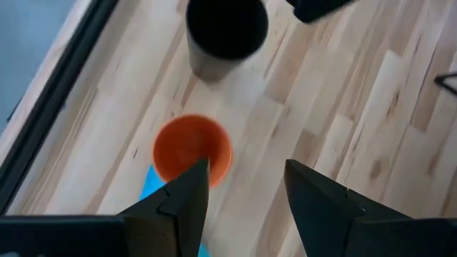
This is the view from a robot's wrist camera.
**If you cropped rows off the top of the photo one at a time, which of the black cup at (x=226, y=35) or the orange cup at (x=191, y=148) would disappear first?**
the black cup

**If the screen darkens row by row starting at the bottom, which of the black cup at (x=226, y=35) or the orange cup at (x=191, y=148) goes dark first?**
the orange cup

